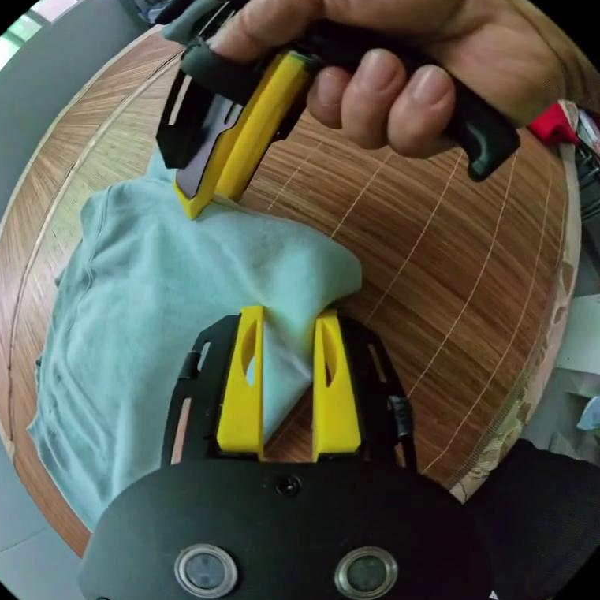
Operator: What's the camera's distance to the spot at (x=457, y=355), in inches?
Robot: 6.3 in.
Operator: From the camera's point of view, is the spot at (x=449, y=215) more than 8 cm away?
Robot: Yep.
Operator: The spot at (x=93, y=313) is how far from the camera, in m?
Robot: 0.176 m.
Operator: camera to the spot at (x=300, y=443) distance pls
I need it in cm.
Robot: 16.1 cm.
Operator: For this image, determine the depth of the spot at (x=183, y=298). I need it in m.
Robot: 0.171 m.
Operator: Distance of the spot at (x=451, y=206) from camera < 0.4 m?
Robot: Yep.
